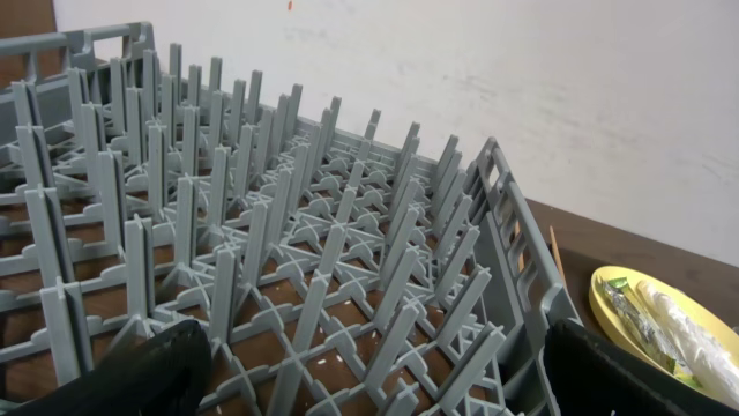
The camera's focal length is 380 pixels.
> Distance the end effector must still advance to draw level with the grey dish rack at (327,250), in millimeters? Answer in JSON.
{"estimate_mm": 150}
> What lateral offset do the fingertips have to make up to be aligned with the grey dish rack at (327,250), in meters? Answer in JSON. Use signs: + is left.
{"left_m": 0.031}
